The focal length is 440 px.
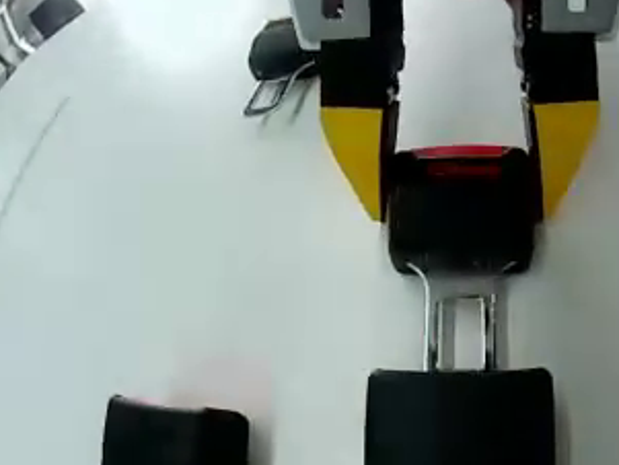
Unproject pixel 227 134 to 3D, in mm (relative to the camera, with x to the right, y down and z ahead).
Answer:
(-46, -53, 230)

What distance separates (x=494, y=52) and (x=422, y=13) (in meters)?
0.063

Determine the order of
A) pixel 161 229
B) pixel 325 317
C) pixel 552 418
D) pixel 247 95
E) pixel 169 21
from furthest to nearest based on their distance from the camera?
pixel 169 21
pixel 247 95
pixel 161 229
pixel 325 317
pixel 552 418

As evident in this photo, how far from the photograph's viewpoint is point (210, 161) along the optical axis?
0.732 ft

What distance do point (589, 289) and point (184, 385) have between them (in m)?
0.155

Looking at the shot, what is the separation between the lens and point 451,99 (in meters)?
0.191

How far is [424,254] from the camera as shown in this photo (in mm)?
138

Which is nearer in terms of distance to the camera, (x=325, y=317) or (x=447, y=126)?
(x=325, y=317)

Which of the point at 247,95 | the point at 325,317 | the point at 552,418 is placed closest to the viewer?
the point at 552,418

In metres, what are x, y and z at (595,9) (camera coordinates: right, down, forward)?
(0.076, -0.074, 0.100)

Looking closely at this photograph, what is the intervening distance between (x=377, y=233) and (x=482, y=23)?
15.3cm

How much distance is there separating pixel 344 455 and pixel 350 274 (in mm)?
64

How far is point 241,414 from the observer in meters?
0.137

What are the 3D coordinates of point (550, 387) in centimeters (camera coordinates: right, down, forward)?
(5.4, 3.4, 8.3)

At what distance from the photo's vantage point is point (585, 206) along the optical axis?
0.462 feet

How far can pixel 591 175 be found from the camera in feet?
0.483

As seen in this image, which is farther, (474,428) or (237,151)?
(237,151)

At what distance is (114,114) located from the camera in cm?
30.5

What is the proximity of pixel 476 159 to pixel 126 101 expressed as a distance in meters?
0.272

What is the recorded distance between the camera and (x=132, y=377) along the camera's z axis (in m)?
0.173

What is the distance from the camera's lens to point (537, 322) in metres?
0.125

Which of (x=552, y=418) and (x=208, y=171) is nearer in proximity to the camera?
(x=552, y=418)

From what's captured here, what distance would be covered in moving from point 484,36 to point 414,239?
0.485ft
